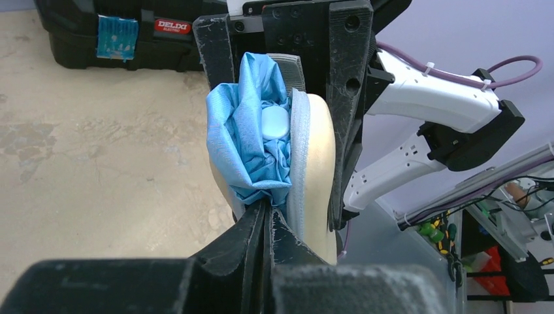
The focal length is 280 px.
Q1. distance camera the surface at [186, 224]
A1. It's roughly 528 millimetres from the lens.

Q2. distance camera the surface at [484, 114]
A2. It's roughly 359 millimetres from the lens.

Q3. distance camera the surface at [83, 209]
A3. It's roughly 451 millimetres from the lens.

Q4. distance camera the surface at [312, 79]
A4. It's roughly 183 millimetres from the lens.

